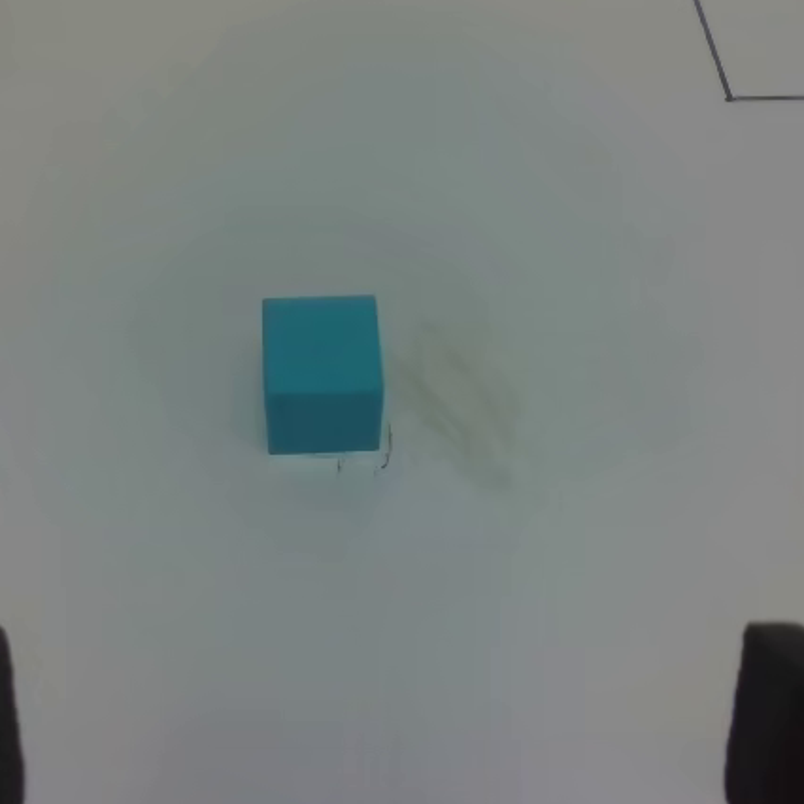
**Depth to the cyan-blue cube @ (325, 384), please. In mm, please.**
Looks like 366 millimeters.

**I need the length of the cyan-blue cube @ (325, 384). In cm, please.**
Roughly 5.4 centimeters at its longest.

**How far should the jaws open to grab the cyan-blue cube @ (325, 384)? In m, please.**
Looks like 0.038 meters.

